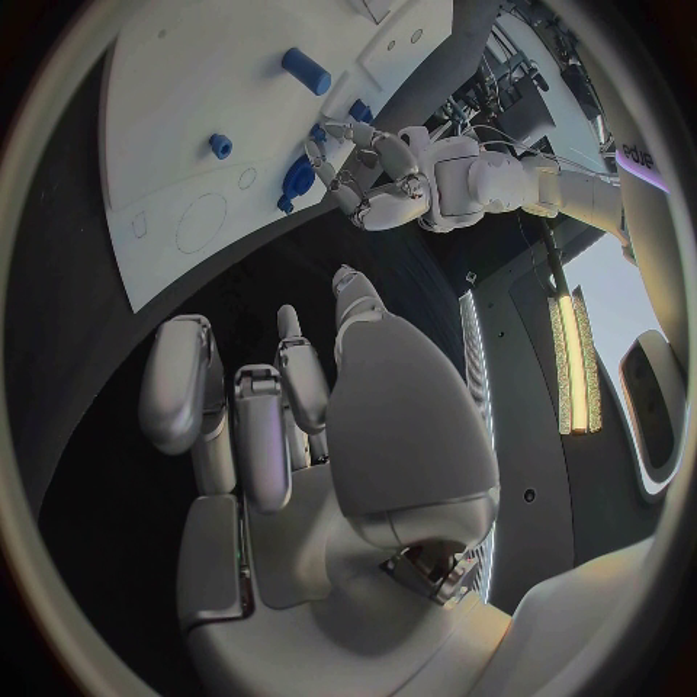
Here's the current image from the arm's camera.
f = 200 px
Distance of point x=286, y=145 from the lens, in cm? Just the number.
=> 17.7
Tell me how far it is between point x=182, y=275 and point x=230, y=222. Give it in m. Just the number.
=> 0.079
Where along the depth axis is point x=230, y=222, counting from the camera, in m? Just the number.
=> 0.202
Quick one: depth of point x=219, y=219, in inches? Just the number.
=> 7.1
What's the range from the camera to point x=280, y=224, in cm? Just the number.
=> 36.6
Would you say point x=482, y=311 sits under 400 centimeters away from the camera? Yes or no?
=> Yes.
